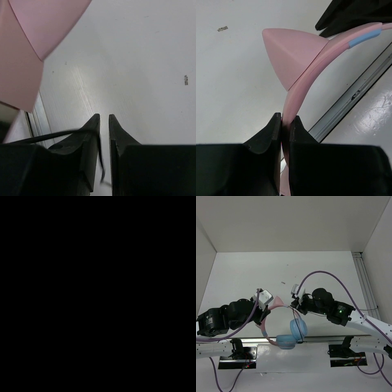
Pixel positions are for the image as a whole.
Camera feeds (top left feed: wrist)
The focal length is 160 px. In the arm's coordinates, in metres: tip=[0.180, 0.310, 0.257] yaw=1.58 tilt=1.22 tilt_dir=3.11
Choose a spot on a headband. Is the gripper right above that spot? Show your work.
Headband: pixel (13, 61)
Where the gripper would land: (96, 139)
Gap right in the image ≈ -0.048 m
Gap up in the image ≈ 0.007 m
Image right, in the arm's axes = (cos(yaw), sin(yaw)) = (cos(1.58), sin(1.58)) = (-0.009, 1.000)
Image up, in the arm's axes = (-sin(yaw), cos(yaw)) = (-1.000, -0.009)
Move = gap right · image right + gap up · image up = -0.048 · (-0.009, 1.000) + 0.007 · (-1.000, -0.009) = (-0.007, -0.048) m
Target = tip + move = (0.180, 0.310) + (-0.007, -0.048) = (0.173, 0.262) m
Length of the move = √((-0.007)² + (-0.048)²) = 0.049 m
Lined up (within 0.02 m)? 0.049 ≥ 0.02, so no
